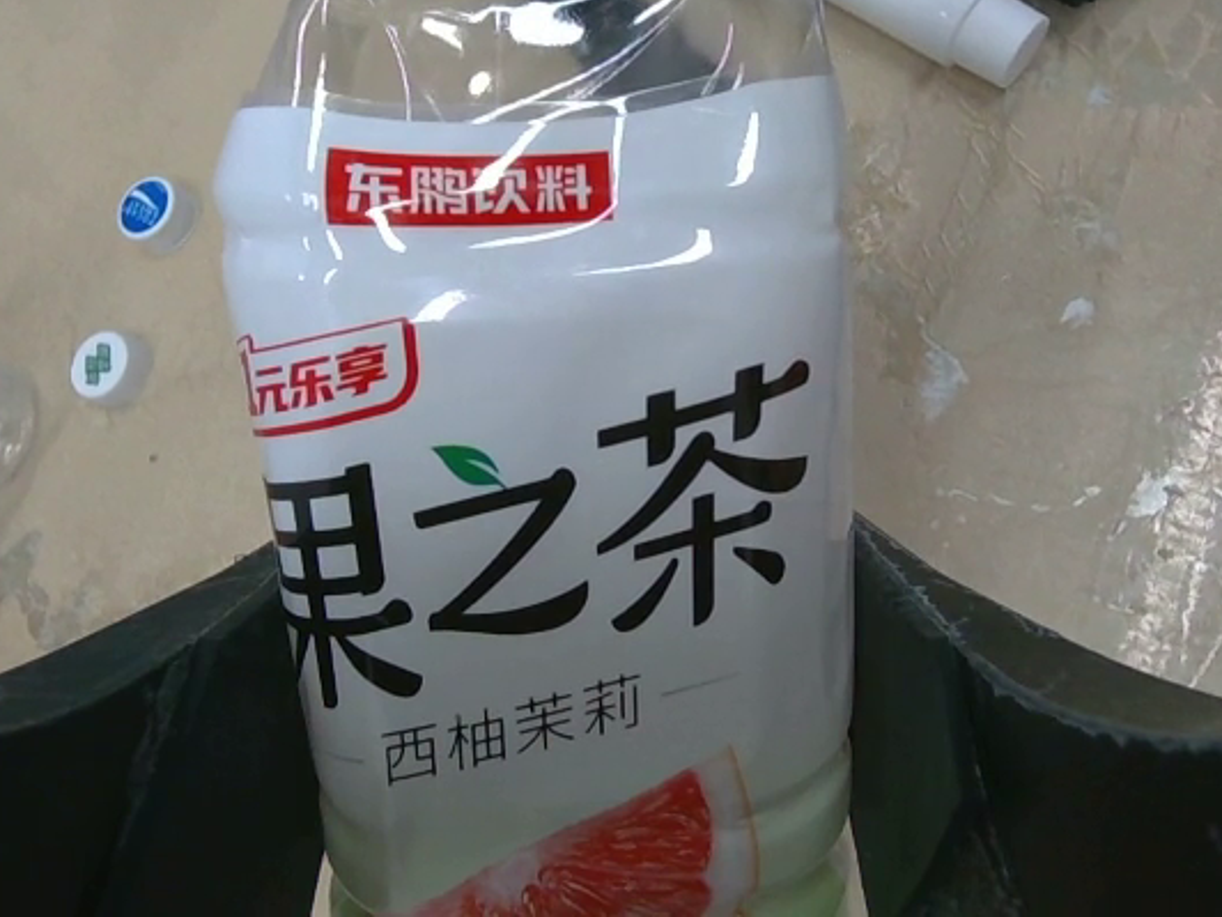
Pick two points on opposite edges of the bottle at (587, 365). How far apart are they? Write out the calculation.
Physical size ≈ 6.1 cm
Endpoints: (245, 371), (846, 362)
Size in pixels = √((846 − 245)² + (371 − 362)²) = 601 px
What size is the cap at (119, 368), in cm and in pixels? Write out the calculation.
Physical size ≈ 3.2 cm
Endpoints: (72, 368), (150, 368)
Size in pixels = 150 − 72 = 78 px
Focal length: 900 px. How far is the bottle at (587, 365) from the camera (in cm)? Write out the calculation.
Distance from the camera = focal length × physical size / size in pixels = 900 × 6.1 / 601 = 9.1 cm
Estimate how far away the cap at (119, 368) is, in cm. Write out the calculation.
Distance from the camera = focal length × physical size / size in pixels = 900 × 3.2 / 78 = 36.9 cm
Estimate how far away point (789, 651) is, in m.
0.10
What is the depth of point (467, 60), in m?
0.09
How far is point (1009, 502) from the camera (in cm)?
26.8
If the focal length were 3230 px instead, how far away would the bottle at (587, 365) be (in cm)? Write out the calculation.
Distance from the camera = focal length × physical size / size in pixels = 3230 × 6.1 / 601 = 32.8 cm
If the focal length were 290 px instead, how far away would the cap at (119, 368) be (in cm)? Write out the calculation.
Distance from the camera = focal length × physical size / size in pixels = 290 × 3.2 / 78 = 11.9 cm
